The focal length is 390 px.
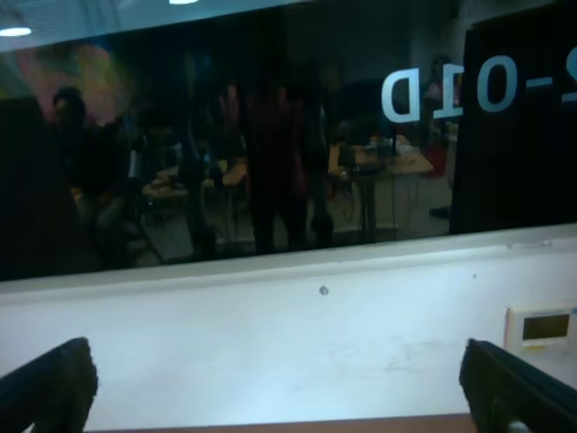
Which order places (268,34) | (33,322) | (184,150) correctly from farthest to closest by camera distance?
(33,322), (184,150), (268,34)

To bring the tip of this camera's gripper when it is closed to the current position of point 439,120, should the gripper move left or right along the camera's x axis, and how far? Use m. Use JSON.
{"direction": "right", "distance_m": 0.253}

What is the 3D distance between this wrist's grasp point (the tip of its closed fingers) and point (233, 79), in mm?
612

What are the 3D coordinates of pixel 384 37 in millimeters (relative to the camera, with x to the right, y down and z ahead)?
(149, -278, 607)

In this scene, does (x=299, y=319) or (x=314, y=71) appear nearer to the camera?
(x=314, y=71)

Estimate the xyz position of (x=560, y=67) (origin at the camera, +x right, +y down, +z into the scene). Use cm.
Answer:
(42.7, -23.3, 61.3)

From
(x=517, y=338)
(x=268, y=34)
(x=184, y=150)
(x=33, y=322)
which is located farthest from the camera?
(x=33, y=322)

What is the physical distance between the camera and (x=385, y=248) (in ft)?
2.406

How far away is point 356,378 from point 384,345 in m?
0.100

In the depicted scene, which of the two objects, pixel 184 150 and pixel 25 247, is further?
pixel 25 247

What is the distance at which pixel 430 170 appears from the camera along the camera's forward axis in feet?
2.242

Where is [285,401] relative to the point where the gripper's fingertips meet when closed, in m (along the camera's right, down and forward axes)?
(-0.005, 0.367, 0.752)

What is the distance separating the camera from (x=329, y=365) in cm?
80.6

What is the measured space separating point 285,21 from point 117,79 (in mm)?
298

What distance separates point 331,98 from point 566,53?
14.44 inches

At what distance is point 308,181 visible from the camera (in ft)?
2.301

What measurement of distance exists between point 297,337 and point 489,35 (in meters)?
0.625

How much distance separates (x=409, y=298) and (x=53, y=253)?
71.5 centimetres

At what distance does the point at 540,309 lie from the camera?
28.61 inches

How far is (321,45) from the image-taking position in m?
0.615

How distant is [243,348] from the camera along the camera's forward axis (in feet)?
2.626

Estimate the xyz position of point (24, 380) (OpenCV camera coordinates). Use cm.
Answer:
(-4.8, 3.0, 7.0)

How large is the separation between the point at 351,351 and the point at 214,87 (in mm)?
569

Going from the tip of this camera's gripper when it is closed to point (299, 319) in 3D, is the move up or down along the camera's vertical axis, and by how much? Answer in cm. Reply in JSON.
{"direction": "down", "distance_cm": 16.8}

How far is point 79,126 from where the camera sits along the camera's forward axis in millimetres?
685

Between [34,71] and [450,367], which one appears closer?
[34,71]

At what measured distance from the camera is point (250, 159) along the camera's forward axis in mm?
692
